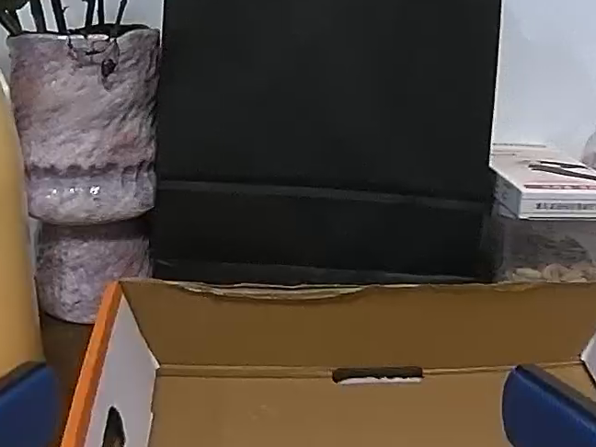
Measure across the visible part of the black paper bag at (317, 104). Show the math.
Actual size ≈ 24.9 cm
Edges: (158, 97), (491, 113)
Size in the image = √((491 − 158)² + (113 − 97)²) = 333 px
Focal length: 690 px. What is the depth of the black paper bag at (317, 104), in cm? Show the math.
Distance from the camera = focal length × actual size / size in the image = 690 × 24.9 / 333 = 51.6 cm
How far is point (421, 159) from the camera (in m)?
0.504
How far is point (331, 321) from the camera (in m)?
0.409
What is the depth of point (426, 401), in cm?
40.7
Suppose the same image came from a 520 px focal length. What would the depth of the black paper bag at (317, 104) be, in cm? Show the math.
Distance from the camera = focal length × actual size / size in the image = 520 × 24.9 / 333 = 38.9 cm
